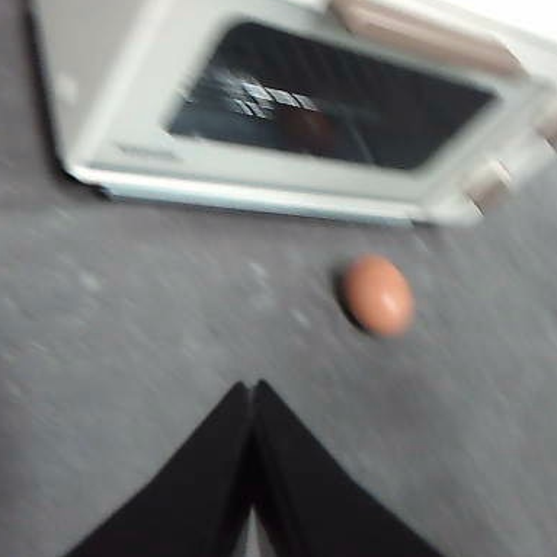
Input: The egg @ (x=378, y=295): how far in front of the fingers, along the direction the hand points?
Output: Roughly 31.9 cm ahead of the tips.
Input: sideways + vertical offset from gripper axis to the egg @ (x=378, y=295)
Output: It's 8.8 cm to the right and 12.9 cm down in the gripper's frame.
